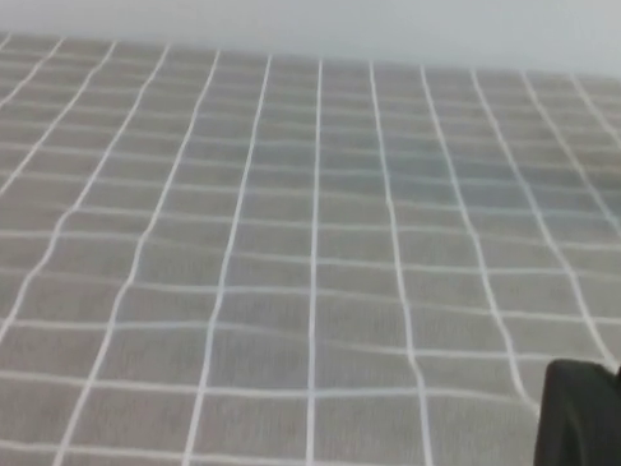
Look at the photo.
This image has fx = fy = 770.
> Give me the range from the camera to the spot at (94, 409). Measure in inches. No need to be exact.
13 inches
> From the camera's viewpoint, is the spot at (52, 424) closer in than the spot at (552, 315)? Return a boolean.
True
> How far is the spot at (350, 69) from where the picture was taken, in inches? No need to be exact.
29 inches
> The spot at (52, 278) is how far from the camera, in inches? No need to be exact.
16 inches
> Check whether the spot at (244, 377) lies at a greater depth than the spot at (578, 247). Return a boolean.
False
> What is the true 3D distance from the spot at (52, 278) to the spot at (578, 247), in inches? No need to be exact.
12 inches
> Can you estimate how far the spot at (552, 315) is from the spot at (350, 69), in inches? No need to be exact.
15 inches
